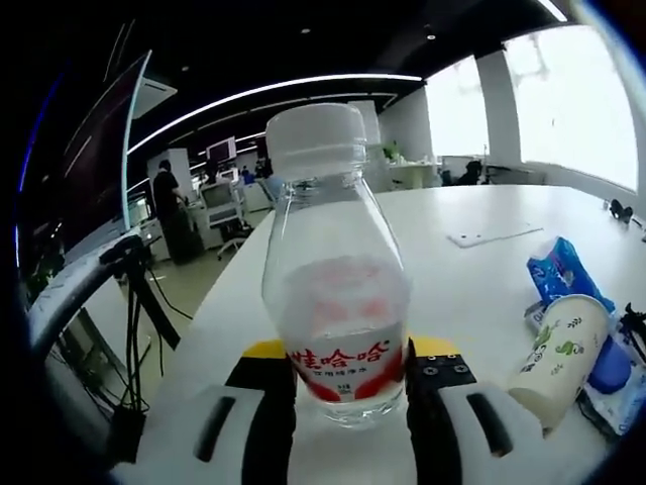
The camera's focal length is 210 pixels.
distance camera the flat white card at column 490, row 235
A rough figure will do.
0.37m.
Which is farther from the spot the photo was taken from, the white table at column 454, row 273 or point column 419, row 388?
The white table at column 454, row 273.
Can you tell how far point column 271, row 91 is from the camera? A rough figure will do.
3.56m.
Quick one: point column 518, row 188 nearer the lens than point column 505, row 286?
No.
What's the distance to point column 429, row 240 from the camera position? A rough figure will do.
0.38m.
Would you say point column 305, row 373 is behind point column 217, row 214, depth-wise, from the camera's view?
No.
